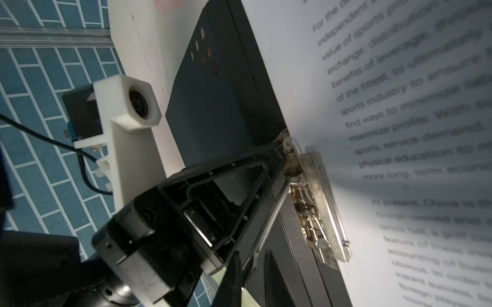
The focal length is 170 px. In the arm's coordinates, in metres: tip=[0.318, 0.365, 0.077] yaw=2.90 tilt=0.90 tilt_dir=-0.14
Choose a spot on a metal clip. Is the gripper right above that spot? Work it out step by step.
Metal clip: at (319, 207)
Where the gripper would land: (307, 209)
Error right in the image ≈ 0.008 m
Error up in the image ≈ 0.009 m
Image right, in the arm's axes = (cos(yaw), sin(yaw)) = (cos(2.90), sin(2.90)) = (-0.971, 0.239)
Image up, in the arm's axes = (-sin(yaw), cos(yaw)) = (-0.239, -0.971)
Move = error right · image right + error up · image up = 0.008 · (-0.971, 0.239) + 0.009 · (-0.239, -0.971) = (-0.010, -0.007) m
New position = tip + move = (0.318, 0.365) + (-0.010, -0.007) = (0.308, 0.358) m
Distance to move = √((-0.010)² + (-0.007)²) = 0.012 m
Lined up (within 0.02 m)? 0.012 < 0.02, so yes
